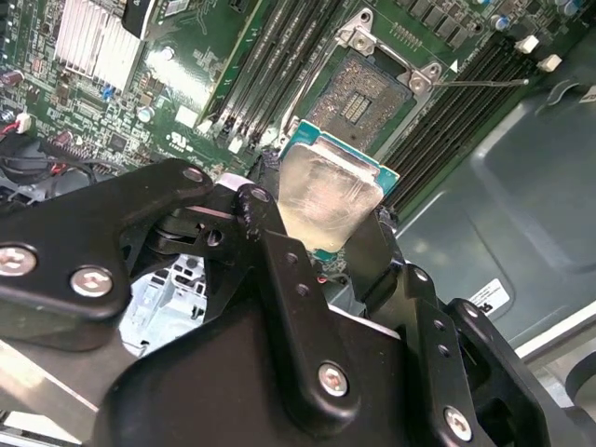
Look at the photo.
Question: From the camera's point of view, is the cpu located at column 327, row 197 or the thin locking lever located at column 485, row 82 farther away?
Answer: The thin locking lever

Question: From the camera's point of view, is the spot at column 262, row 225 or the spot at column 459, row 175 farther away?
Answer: The spot at column 459, row 175

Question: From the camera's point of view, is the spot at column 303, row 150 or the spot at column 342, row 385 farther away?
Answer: The spot at column 303, row 150

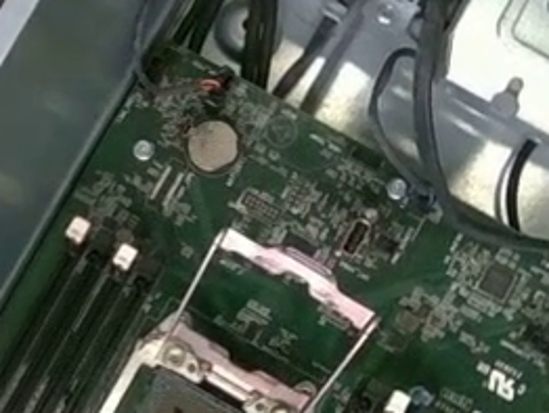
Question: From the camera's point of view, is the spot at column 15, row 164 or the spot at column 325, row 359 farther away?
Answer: The spot at column 325, row 359

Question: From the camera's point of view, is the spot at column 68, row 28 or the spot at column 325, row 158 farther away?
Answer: The spot at column 325, row 158

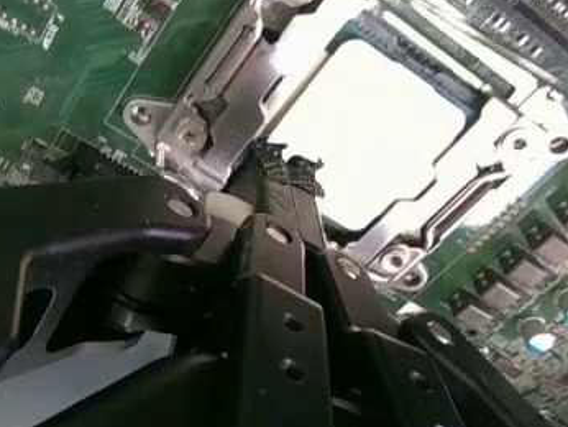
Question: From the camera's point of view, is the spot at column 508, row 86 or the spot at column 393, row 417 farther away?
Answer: The spot at column 508, row 86

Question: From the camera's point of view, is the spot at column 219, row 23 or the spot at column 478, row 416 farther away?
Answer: The spot at column 219, row 23

